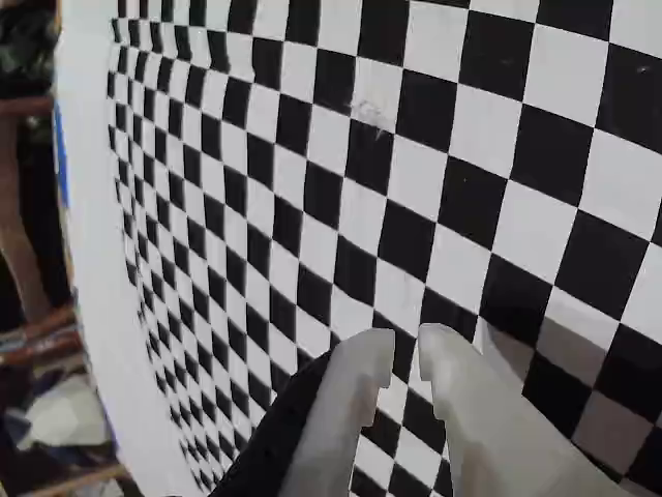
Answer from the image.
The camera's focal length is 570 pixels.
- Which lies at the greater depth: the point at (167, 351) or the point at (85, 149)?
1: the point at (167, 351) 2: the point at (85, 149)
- 2: the point at (85, 149)
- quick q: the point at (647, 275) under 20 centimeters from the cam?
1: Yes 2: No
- 1: Yes
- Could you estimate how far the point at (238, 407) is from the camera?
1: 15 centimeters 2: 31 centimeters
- 2: 31 centimeters
